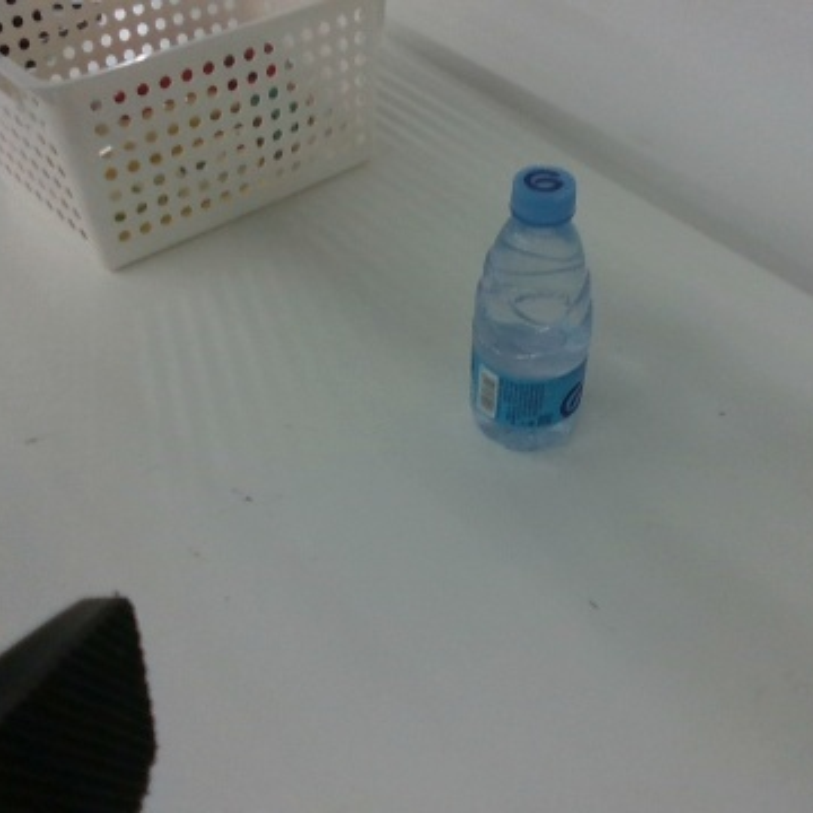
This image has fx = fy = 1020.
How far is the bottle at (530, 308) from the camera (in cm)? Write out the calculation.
True size ≈ 6.1 cm
Opposite edges: (475, 308), (590, 308)
Apparent size = 590 - 475 = 115 px
Depth = focal length · true size / apparent size = 1020 · 6.1 / 115 = 54.1 cm
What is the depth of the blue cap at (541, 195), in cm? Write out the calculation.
True size ≈ 3.1 cm
Opposite edges: (511, 195), (574, 195)
Apparent size = 574 - 511 = 63 px
Depth = focal length · true size / apparent size = 1020 · 3.1 / 63 = 50.2 cm
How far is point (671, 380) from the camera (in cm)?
63.4
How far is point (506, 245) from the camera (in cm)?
51.7
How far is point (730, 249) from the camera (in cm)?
73.3
